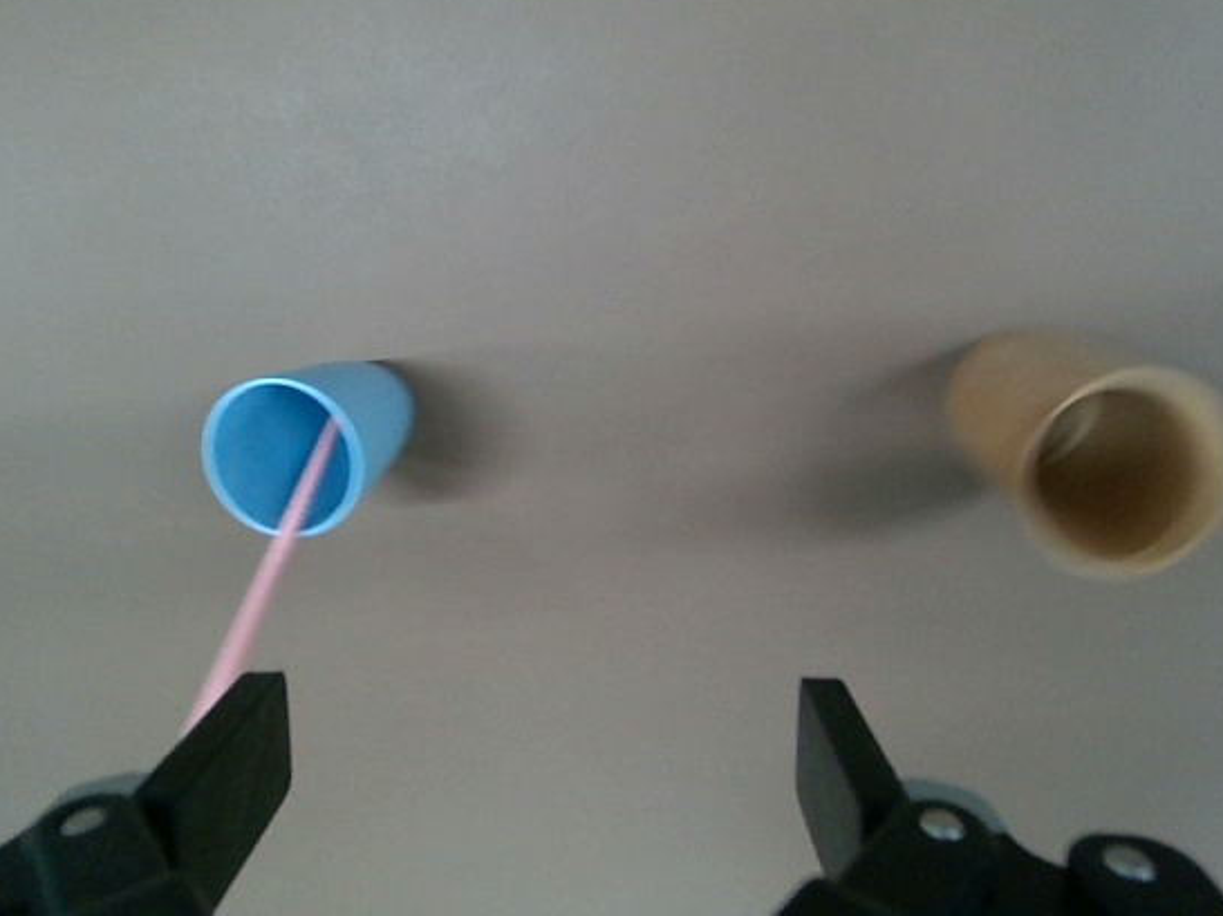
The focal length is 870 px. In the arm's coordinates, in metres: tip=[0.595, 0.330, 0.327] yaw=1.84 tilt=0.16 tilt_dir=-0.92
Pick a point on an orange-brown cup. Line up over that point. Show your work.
Orange-brown cup: at (1105, 466)
Where the gripper would land: (672, 386)
Gap right in the picture ≈ 0.213 m
Gap up in the picture ≈ -0.027 m
Picture right, in the arm's axes = (cos(yaw), sin(yaw)) = (cos(1.84), sin(1.84)) = (-0.266, 0.964)
Picture up, in the arm's axes = (-sin(yaw), cos(yaw)) = (-0.964, -0.266)
Move = gap right * picture right + gap up * picture up = 0.213 * (-0.266, 0.964) + (-0.027) * (-0.964, -0.266) = (-0.031, 0.213) m
Goal = tip + move = (0.595, 0.330) + (-0.031, 0.213) = (0.564, 0.543) m
Length of the move = sqrt((-0.031)^2 + 0.213^2) = 0.215 m
Lined up before the move (within 0.02 m)? 0.215 >= 0.02, so no
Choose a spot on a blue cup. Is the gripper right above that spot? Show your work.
Blue cup: at (305, 446)
Where the gripper would land: (672, 386)
Gap right in the picture ≈ -0.204 m
Gap up in the picture ≈ -0.033 m
Picture right, in the arm's axes = (cos(yaw), sin(yaw)) = (cos(1.84), sin(1.84)) = (-0.266, 0.964)
Picture up, in the arm's axes = (-sin(yaw), cos(yaw)) = (-0.964, -0.266)
Move = gap right * picture right + gap up * picture up = -0.204 * (-0.266, 0.964) + (-0.033) * (-0.964, -0.266) = (0.086, -0.188) m
Goal = tip + move = (0.595, 0.330) + (0.086, -0.188) = (0.681, 0.142) m
Length of the move = sqrt(0.086^2 + (-0.188)^2) = 0.207 m
Lined up (within 0.02 m)? 0.207 >= 0.02, so no
